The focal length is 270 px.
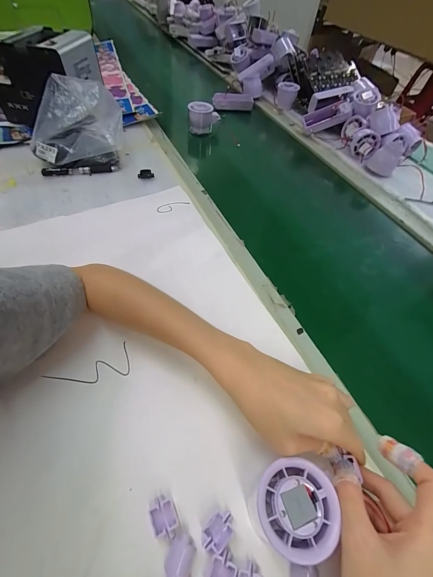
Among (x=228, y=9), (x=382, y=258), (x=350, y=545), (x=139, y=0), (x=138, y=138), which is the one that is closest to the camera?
(x=350, y=545)

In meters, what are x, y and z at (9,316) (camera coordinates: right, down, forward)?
(-0.163, 0.022, 0.210)

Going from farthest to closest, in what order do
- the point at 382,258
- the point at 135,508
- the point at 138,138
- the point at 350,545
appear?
the point at 138,138 → the point at 382,258 → the point at 135,508 → the point at 350,545

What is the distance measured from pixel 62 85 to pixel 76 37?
158mm

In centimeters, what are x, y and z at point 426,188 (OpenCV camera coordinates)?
(42.7, -20.4, 54.4)

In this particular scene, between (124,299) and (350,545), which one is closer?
(350,545)

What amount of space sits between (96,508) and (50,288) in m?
0.190

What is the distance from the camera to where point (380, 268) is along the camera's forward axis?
0.426 metres

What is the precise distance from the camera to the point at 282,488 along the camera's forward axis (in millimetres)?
195

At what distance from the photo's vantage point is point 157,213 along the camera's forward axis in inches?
17.07

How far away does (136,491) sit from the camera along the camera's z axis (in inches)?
9.13

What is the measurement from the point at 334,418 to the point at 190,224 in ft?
1.082

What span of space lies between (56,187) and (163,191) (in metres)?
0.189

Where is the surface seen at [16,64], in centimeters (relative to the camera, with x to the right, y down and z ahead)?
(-39.2, -44.0, 52.4)

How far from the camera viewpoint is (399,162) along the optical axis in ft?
1.810

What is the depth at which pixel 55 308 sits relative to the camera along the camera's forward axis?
9.57 inches

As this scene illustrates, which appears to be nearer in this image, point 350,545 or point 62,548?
point 350,545

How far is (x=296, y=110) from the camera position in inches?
28.96

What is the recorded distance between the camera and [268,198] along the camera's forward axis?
713 mm

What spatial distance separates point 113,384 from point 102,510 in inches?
4.06

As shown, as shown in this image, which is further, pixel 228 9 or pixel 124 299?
pixel 228 9

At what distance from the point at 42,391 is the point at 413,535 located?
1.049 ft

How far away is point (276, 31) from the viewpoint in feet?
2.548
